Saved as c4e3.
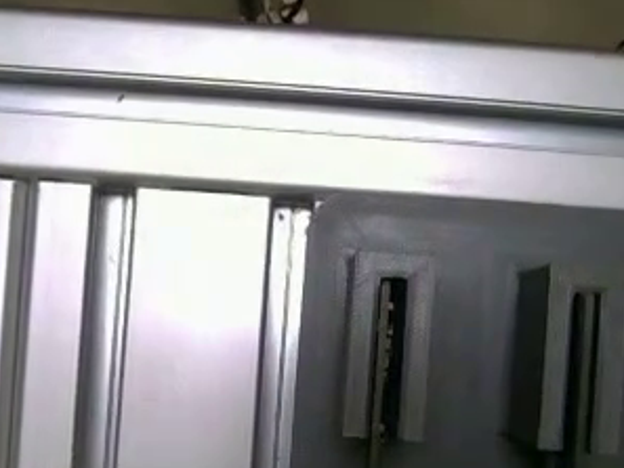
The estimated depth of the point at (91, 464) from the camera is 176mm.
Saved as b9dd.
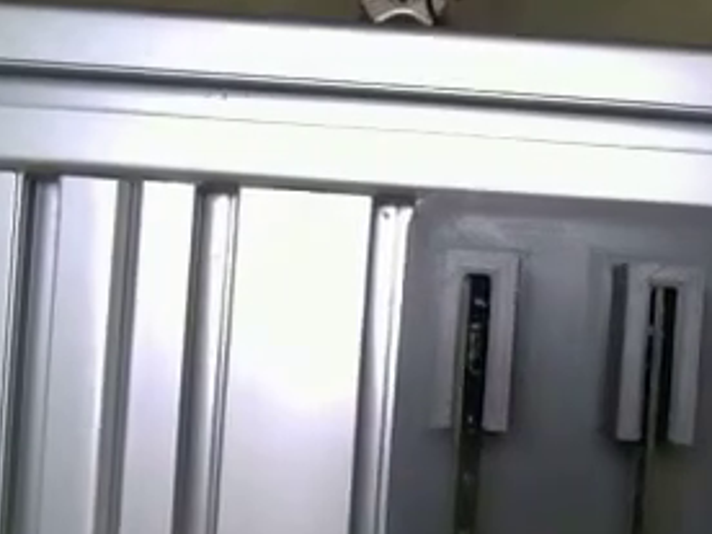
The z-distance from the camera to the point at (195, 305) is 231mm.
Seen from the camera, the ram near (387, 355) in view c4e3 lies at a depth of 151mm.
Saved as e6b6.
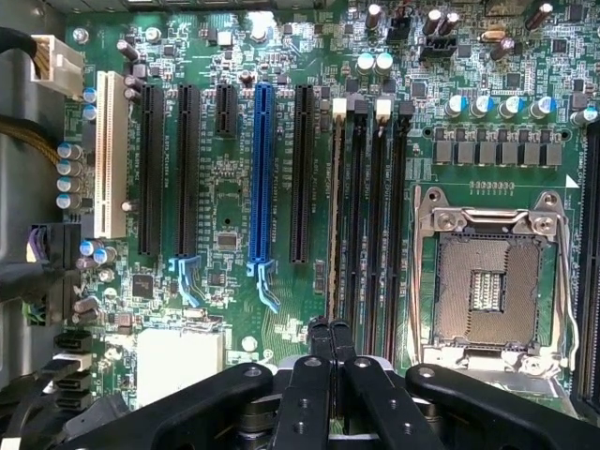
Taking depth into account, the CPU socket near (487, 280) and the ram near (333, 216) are 84mm apart.
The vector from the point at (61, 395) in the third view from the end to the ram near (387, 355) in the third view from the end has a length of 74mm.
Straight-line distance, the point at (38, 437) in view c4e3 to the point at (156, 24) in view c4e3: 94mm.
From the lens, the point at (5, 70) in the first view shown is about 184mm away.
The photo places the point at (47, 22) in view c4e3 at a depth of 185mm.
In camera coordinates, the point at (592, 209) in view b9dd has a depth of 218mm.
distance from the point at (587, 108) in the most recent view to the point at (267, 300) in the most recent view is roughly 182mm
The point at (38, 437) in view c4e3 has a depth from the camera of 175mm.
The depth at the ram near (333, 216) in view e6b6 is 189mm.
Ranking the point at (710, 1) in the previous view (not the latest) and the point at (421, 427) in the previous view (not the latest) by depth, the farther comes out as the point at (710, 1) in the previous view (not the latest).
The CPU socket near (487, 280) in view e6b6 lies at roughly 185mm from the camera.
